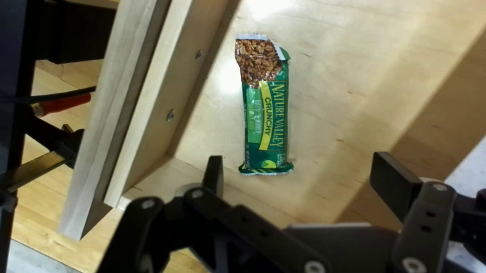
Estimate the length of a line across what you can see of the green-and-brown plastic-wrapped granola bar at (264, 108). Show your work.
Physical size ≈ 13.3 cm
Edges: (262, 35), (266, 175)
Size in pixels = √((266 - 262)² + (175 - 35)²) = 140 px
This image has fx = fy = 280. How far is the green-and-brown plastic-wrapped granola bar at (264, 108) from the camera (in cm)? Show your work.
Depth = focal length · physical size / size in pixels = 280 · 13.3 / 140 = 26.6 cm
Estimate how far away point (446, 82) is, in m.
0.243
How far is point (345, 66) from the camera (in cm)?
25.2
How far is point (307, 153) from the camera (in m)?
0.286
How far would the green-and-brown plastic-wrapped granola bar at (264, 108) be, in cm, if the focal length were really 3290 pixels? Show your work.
Depth = focal length · physical size / size in pixels = 3290 · 13.3 / 140 = 312.6 cm
